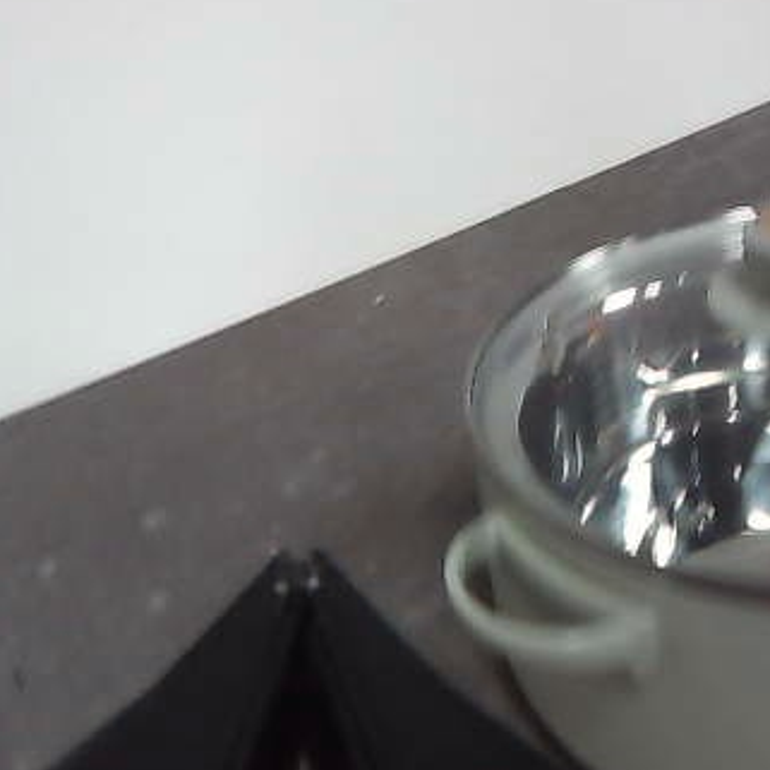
I'd like the real length of the handle at <620, 636>, please. Answer in cm. Tell me briefly.

Best guess, 6.8 centimeters.

Estimate the distance that separates the handle at <620, 636> and the pot at <737, 600>. Answer in cm. Tell me briefly.

I'd say 3.7 centimeters.

